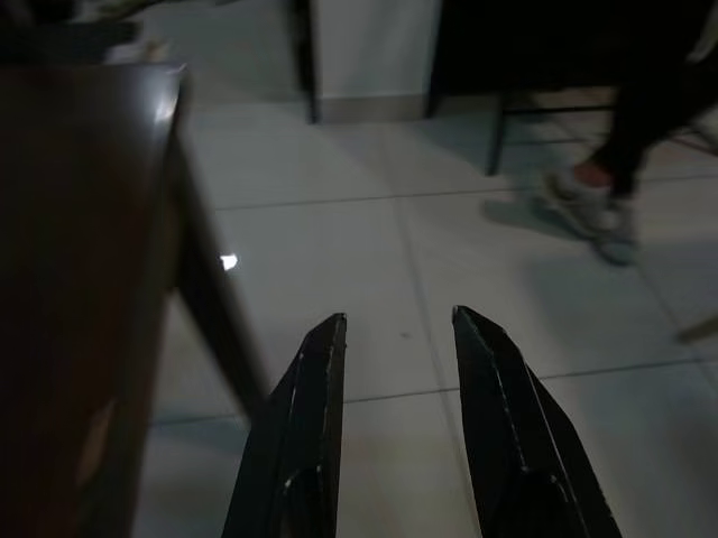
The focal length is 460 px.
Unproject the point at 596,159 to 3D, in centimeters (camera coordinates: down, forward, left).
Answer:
(-24.1, 98.9, -48.8)

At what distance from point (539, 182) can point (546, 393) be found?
1061 mm

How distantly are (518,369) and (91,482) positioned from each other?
170 mm

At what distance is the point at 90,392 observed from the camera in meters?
0.195

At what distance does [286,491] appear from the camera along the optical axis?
6.5 cm

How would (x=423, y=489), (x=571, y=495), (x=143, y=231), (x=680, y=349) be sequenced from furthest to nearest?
(x=680, y=349), (x=423, y=489), (x=143, y=231), (x=571, y=495)

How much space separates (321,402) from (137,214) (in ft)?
0.730

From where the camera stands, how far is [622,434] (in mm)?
849

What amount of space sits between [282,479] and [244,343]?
1.490 ft

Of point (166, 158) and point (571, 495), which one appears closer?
point (571, 495)

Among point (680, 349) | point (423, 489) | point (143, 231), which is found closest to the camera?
point (143, 231)

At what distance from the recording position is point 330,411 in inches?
3.09

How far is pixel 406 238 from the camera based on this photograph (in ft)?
3.655

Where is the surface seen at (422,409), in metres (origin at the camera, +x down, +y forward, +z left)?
(0.256, 0.864, -0.102)

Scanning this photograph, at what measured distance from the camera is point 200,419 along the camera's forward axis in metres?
0.808

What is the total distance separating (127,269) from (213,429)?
64.7 cm

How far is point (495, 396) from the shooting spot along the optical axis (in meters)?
0.080

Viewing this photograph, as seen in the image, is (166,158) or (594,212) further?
(594,212)

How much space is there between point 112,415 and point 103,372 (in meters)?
0.021

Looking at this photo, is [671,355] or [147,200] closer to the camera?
[147,200]

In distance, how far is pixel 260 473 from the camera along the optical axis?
2.53 inches

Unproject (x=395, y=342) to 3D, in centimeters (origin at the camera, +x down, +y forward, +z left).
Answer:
(14.3, 94.2, -5.7)

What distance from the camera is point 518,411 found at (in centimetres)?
7.5
